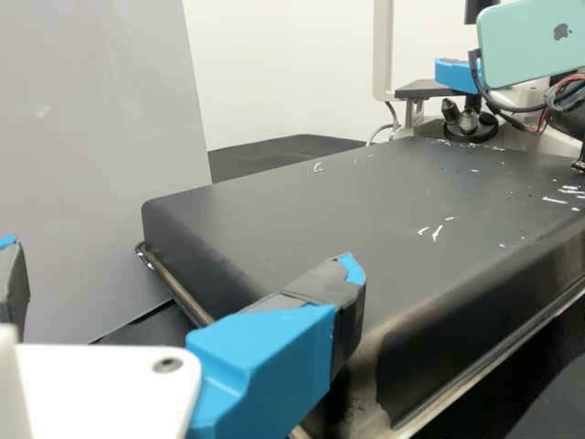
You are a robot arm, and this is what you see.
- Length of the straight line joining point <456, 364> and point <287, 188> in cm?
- 21.3 cm
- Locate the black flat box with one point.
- <366, 238>
